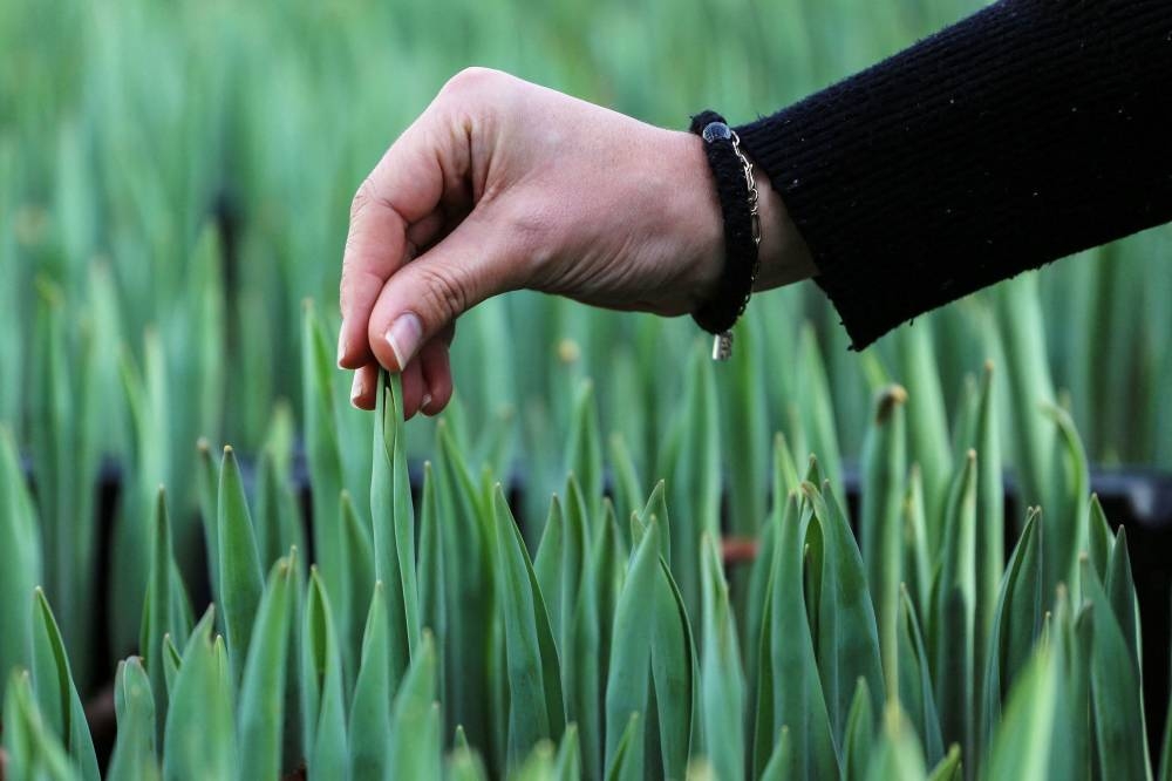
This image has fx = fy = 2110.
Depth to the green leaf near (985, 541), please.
The green leaf near (985, 541) has a depth from the camera of 69.7 centimeters.
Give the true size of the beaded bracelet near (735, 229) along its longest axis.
The estimate for the length of the beaded bracelet near (735, 229) is 8.0 centimeters.
